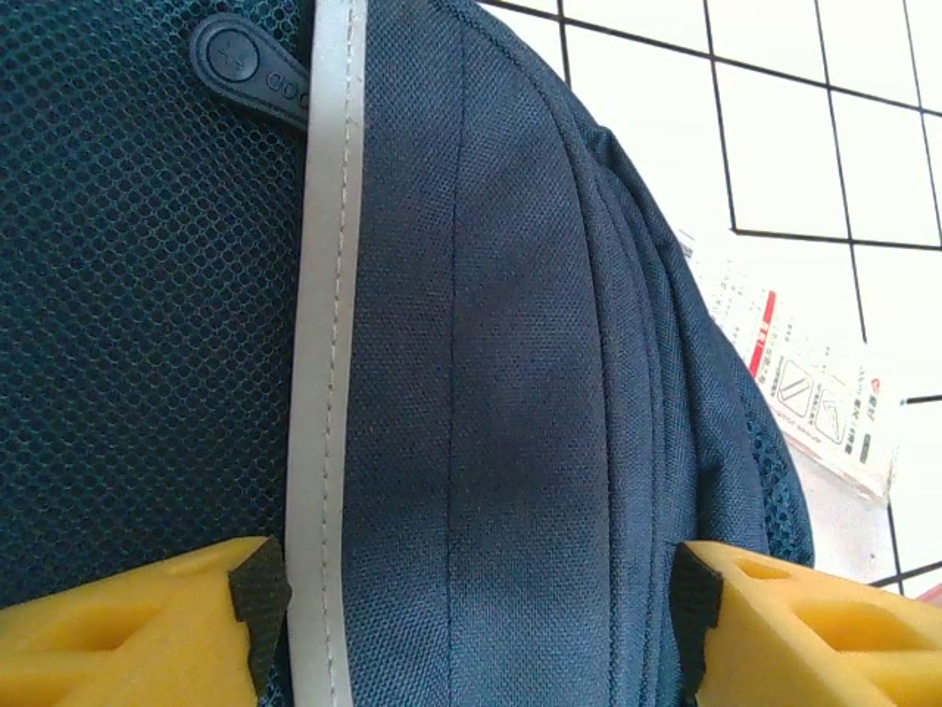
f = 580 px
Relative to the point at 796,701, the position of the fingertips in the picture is higher.
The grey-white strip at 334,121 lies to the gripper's left.
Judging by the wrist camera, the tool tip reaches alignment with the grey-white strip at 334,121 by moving up.
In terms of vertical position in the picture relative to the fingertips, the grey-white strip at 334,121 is further up.
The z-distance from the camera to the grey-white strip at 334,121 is 4.2 inches.
